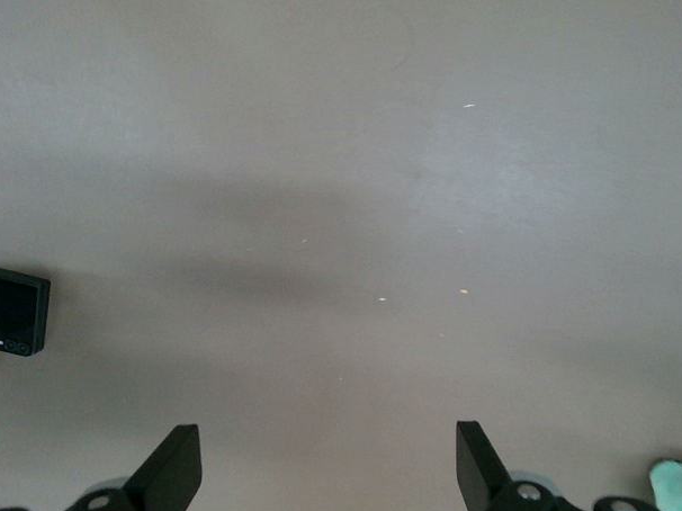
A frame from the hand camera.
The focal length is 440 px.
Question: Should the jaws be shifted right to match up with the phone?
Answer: no

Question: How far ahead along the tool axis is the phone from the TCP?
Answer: It's 0.276 meters.

